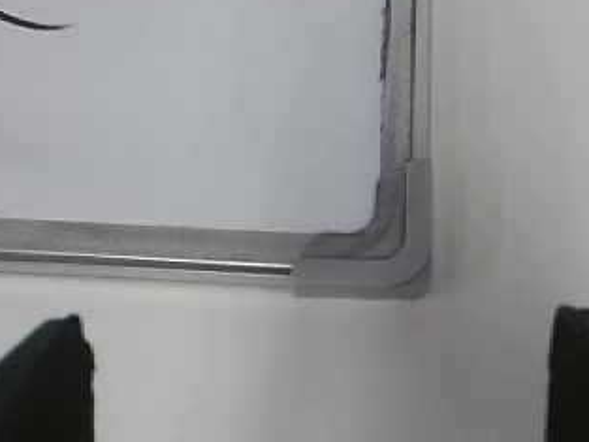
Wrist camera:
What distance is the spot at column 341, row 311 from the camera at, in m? About 0.313 metres.
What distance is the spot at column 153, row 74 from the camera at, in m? About 0.341 metres.
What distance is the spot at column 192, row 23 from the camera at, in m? About 0.347 metres.
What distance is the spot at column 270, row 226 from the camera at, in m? About 0.318 metres.
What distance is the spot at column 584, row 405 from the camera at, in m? About 0.107 metres.
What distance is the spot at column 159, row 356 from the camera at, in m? About 0.312 metres.
